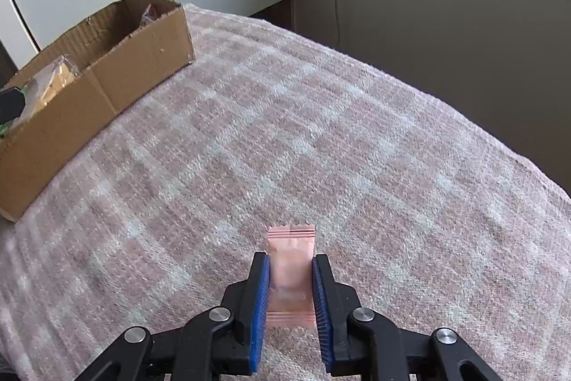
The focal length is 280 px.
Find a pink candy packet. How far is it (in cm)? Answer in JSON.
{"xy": [290, 262], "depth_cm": 12.1}
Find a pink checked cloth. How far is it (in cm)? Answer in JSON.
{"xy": [375, 159], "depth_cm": 18.4}
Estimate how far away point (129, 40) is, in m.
0.17
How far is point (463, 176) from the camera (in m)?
0.17
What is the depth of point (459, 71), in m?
0.48
